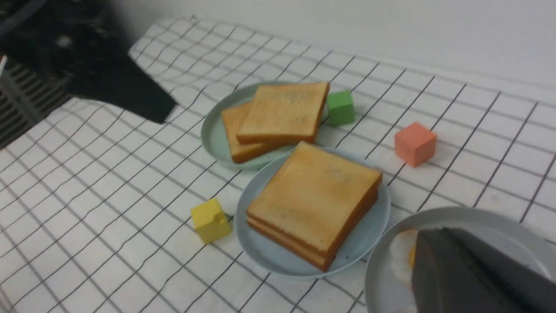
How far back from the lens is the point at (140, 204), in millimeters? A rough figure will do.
556 mm, roughly.

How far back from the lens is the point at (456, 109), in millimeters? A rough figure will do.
550 mm, roughly.

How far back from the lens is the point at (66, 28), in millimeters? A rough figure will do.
280 mm, roughly.

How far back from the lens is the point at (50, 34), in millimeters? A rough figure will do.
275 mm, roughly.

